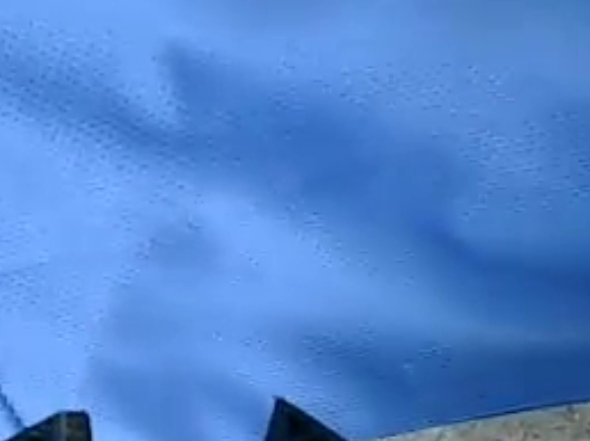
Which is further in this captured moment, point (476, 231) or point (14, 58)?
point (476, 231)

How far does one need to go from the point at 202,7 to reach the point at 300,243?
4.8cm

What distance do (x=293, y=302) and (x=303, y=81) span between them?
4.5cm

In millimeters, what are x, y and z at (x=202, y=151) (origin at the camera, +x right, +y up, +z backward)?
(-16, 12, -184)

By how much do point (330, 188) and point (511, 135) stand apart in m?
0.032

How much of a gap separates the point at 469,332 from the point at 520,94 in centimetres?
4.8

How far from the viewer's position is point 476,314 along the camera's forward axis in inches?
8.12

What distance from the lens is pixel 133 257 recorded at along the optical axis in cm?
19.2

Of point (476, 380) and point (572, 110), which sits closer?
point (572, 110)

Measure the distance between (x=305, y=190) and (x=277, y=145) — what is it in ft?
0.035

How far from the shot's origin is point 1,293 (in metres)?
0.192

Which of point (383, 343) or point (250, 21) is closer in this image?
point (250, 21)

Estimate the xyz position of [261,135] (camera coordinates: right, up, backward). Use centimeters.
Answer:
(-0.6, 1.5, -18.4)

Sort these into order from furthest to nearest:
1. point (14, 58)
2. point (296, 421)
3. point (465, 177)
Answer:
point (465, 177) > point (14, 58) > point (296, 421)

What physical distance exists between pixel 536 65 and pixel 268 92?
44 millimetres

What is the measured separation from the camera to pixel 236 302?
200mm

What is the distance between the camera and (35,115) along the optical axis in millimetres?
176

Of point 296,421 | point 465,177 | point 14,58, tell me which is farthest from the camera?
point 465,177

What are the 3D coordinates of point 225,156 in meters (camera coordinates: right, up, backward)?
(-0.012, 0.011, -0.185)

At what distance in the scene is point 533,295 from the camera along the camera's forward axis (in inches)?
8.07

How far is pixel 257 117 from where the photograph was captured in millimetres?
182

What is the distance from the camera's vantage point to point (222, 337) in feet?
0.668

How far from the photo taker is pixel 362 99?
184mm
